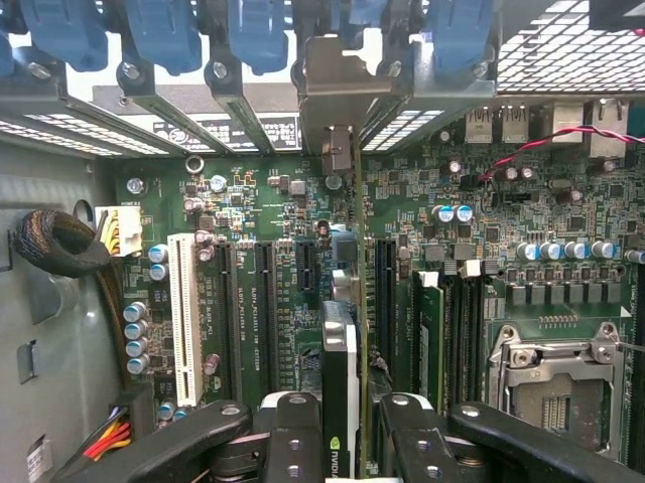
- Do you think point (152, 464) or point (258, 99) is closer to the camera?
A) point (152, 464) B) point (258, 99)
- A
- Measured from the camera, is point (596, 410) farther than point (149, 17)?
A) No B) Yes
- B
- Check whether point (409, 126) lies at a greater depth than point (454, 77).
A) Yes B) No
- A
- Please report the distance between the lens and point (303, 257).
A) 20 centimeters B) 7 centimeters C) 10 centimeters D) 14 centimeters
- A
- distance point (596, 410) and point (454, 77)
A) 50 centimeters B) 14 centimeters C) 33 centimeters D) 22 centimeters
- D
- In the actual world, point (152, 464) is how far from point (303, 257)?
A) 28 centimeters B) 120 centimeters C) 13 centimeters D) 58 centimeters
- C
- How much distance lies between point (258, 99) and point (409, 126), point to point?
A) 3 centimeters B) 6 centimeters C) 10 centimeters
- C
